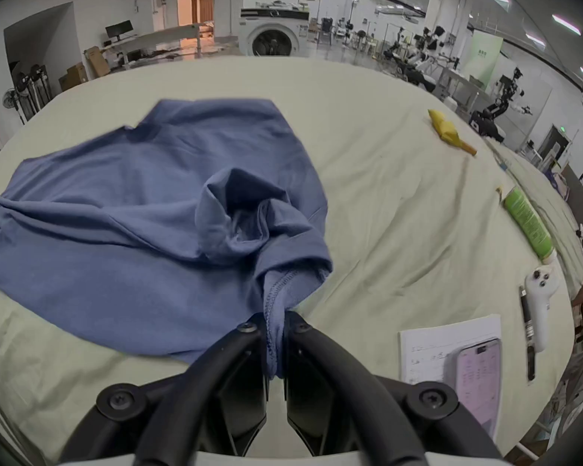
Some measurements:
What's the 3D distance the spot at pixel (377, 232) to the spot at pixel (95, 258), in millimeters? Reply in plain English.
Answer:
From the spot at pixel (377, 232) to the spot at pixel (95, 258) it is 247 mm.
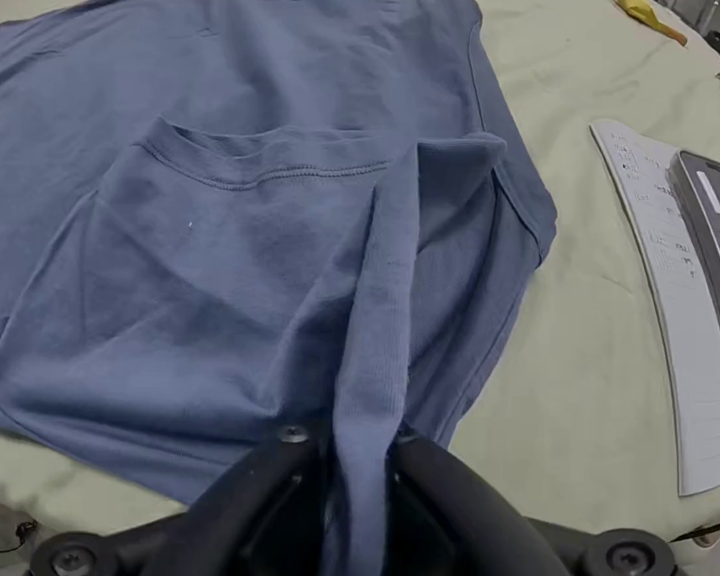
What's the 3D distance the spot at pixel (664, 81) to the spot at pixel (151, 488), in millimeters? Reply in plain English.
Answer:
From the spot at pixel (664, 81) to the spot at pixel (151, 488) it is 524 mm.
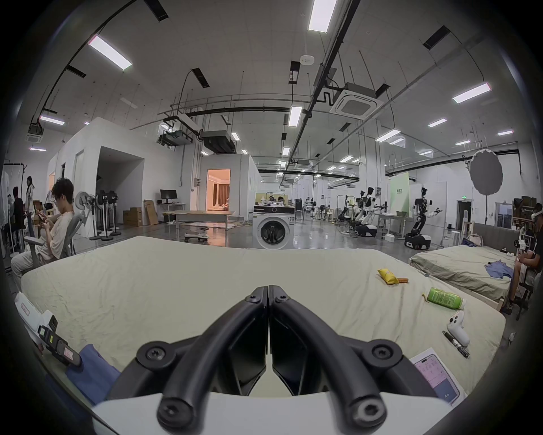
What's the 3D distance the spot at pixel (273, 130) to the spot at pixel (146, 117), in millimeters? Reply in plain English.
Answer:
From the spot at pixel (273, 130) to the spot at pixel (146, 117) it is 7147 mm.
